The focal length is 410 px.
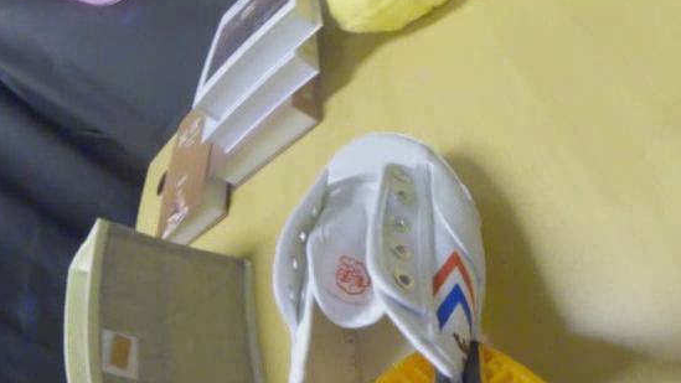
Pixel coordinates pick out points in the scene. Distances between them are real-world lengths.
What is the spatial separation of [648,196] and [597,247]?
45 mm

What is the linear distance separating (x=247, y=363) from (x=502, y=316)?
257 millimetres

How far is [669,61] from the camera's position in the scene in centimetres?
18.4

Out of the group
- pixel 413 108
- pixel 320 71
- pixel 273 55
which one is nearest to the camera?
pixel 413 108

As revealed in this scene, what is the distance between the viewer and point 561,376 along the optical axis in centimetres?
17.8

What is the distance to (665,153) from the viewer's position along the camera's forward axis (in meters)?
0.17

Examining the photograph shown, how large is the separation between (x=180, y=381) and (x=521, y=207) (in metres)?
0.31

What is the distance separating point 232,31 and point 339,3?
169mm

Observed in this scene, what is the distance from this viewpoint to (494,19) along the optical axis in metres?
0.31

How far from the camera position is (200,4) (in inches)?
29.28

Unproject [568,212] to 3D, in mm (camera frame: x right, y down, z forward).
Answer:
(131, 15, 209)

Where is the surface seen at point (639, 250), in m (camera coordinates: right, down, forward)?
(0.155, 0.038, 0.171)

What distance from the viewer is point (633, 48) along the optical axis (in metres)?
0.21

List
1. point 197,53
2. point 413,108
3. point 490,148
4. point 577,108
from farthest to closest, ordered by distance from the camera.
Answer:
point 197,53 → point 413,108 → point 490,148 → point 577,108

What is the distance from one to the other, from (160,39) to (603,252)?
0.94 m

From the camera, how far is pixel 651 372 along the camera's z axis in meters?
0.14

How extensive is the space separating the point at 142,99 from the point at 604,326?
1.06 metres

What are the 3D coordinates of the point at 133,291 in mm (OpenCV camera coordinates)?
(-183, 93, 305)

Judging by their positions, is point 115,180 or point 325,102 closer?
point 325,102

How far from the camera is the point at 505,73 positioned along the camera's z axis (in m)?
0.28

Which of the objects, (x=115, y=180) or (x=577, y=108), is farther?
(x=115, y=180)

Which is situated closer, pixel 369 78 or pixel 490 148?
pixel 490 148

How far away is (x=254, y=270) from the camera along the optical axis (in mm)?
428
